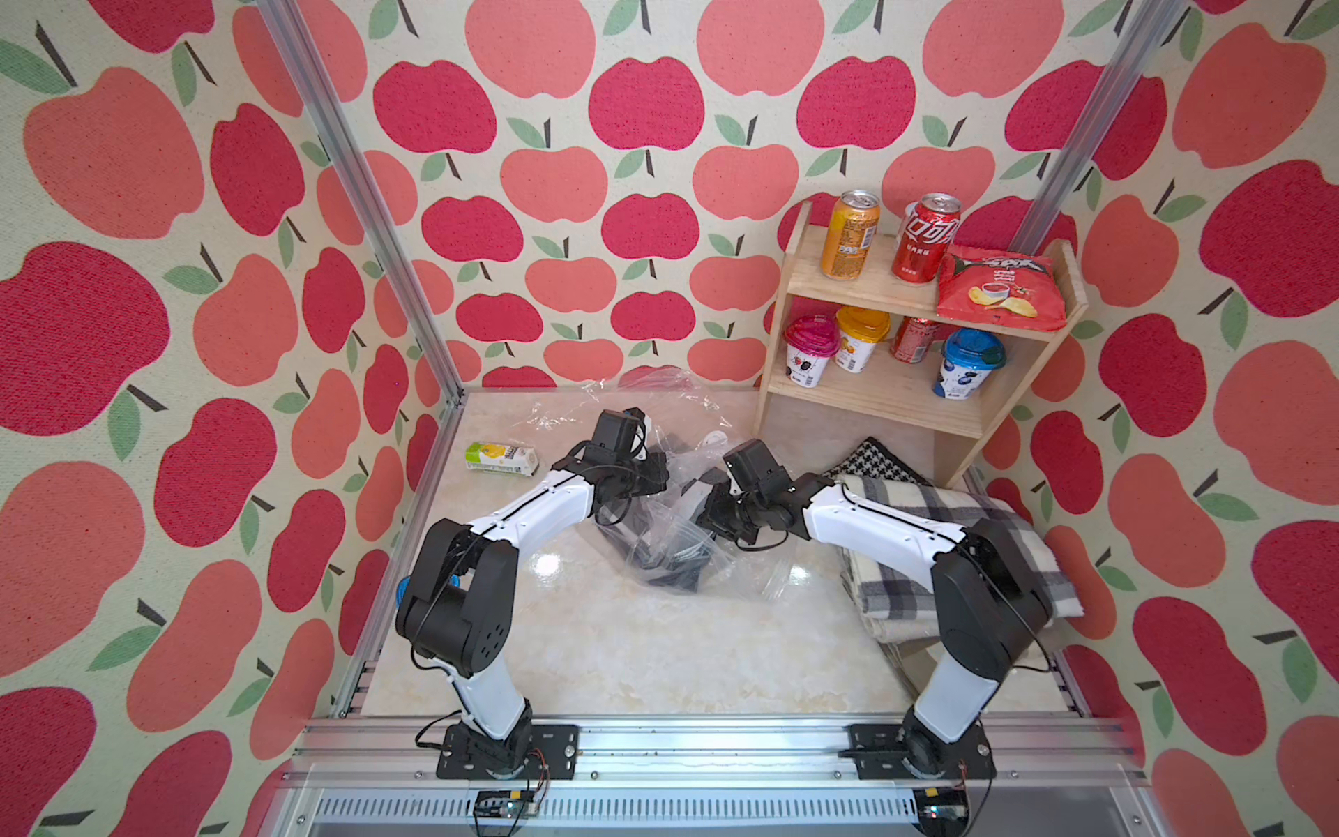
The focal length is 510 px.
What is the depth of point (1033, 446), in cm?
95.2
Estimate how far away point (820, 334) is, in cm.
88.5
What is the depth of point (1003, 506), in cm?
97.0
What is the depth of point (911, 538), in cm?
53.0
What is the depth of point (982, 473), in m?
1.123
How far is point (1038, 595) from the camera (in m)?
0.497
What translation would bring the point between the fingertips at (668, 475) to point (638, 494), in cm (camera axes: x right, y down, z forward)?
-4.9, 2.5, -8.7
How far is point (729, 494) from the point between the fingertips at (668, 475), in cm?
14.6
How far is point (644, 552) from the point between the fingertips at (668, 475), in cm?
15.2
